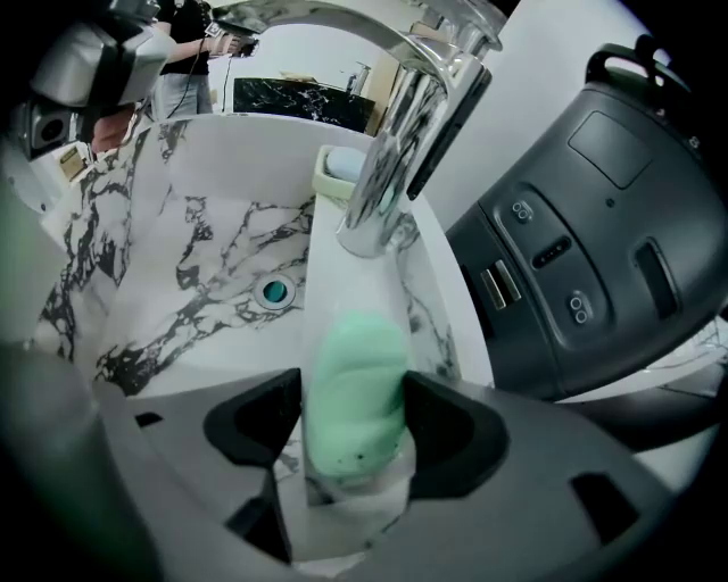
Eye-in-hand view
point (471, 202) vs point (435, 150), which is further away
point (471, 202)
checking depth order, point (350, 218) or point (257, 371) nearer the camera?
point (350, 218)
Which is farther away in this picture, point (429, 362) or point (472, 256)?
point (472, 256)
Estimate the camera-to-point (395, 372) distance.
roughly 0.089 m
